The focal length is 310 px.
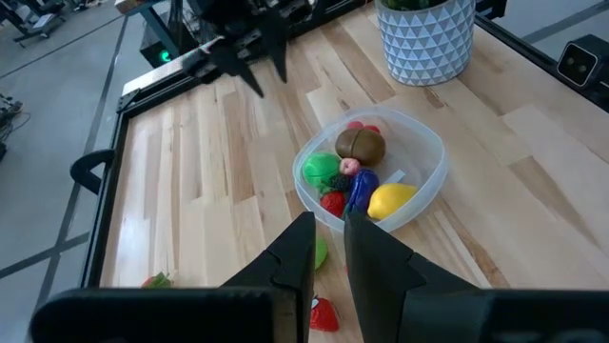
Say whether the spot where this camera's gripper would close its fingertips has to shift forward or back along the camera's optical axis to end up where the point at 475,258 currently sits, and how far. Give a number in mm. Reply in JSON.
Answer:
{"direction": "forward", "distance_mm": 206}

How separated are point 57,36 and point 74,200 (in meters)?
3.946

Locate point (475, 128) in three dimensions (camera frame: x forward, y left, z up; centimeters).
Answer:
(40.3, -22.1, 6.1)

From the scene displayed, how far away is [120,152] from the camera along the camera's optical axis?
0.639 metres

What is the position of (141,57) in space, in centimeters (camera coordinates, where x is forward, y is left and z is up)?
(314.0, 170.1, 119.9)

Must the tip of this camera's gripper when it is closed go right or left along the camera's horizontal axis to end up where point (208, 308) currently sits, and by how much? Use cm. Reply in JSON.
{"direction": "left", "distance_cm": 2.1}

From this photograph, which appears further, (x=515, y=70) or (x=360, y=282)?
(x=515, y=70)

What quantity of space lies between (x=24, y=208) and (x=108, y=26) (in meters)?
2.956

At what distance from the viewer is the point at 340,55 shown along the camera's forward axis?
59.3 centimetres

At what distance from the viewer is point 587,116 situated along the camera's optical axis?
14.20 inches

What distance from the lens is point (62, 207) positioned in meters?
2.069

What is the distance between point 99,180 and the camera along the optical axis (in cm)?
63.0

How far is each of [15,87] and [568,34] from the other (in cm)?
547.3

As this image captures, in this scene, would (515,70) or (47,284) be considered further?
(47,284)

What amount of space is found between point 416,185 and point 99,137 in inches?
108.91

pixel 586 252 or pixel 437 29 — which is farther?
pixel 437 29

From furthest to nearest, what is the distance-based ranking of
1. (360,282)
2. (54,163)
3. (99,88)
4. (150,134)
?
(99,88) > (54,163) > (150,134) > (360,282)

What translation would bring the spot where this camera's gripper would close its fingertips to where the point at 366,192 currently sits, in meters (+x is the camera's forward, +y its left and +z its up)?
(0.251, -0.060, -0.002)

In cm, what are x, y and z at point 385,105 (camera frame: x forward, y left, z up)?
(48.0, -12.3, 10.8)

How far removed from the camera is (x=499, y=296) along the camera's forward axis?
0.036 meters

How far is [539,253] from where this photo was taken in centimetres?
29.9

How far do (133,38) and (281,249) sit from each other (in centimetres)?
428.5

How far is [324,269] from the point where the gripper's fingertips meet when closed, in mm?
267

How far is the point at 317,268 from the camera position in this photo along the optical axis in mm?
360

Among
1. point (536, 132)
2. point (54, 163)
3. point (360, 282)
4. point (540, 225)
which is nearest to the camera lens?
point (360, 282)

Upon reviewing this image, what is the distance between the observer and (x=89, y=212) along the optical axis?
192.8cm

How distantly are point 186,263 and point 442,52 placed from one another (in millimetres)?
461
